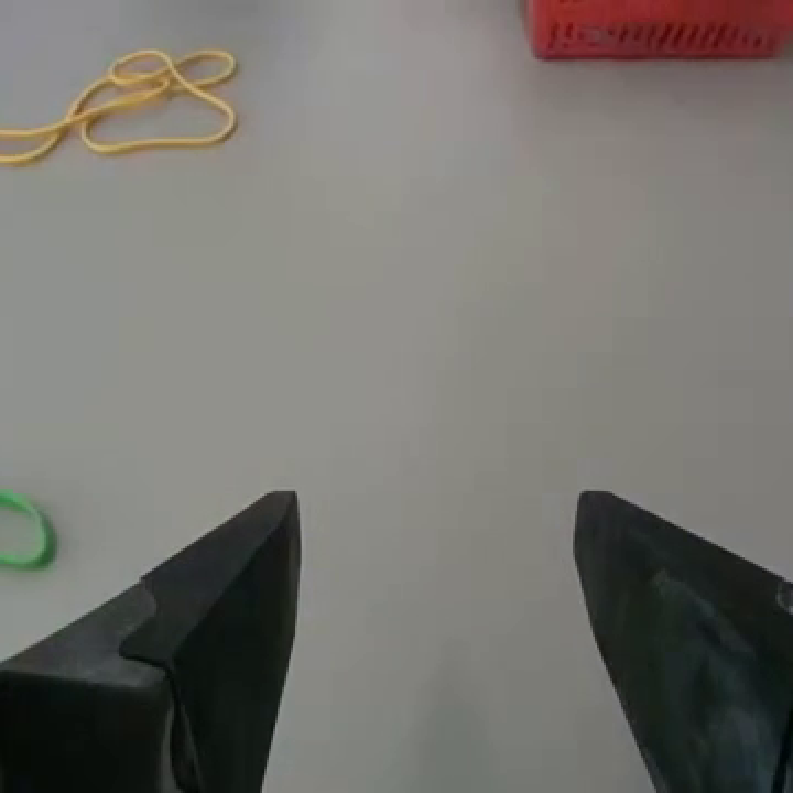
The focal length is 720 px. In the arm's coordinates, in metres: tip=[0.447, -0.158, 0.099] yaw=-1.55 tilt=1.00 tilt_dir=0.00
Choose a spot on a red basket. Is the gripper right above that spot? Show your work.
Red basket: at (754, 34)
Spot straight below the gripper: (398, 701)
Offset right in the picture ≈ 0.178 m
Offset up in the picture ≈ 0.301 m
Picture right, in the arm's axes = (cos(yaw), sin(yaw)) = (cos(-1.55), sin(-1.55)) = (0.021, -1.000)
Picture up, in the arm's axes = (-sin(yaw), cos(yaw)) = (1.000, 0.021)
Move = offset right × picture right + offset up × picture up = 0.178 × (0.021, -1.000) + 0.301 × (1.000, 0.021) = (0.305, -0.172) m
Goal = tip + move = (0.447, -0.158) + (0.305, -0.172) = (0.752, -0.330) m
Length of the move = √(0.305² + (-0.172)²) = 0.350 m
Lined up (within 0.02 m)? 0.350 ≥ 0.02, so no
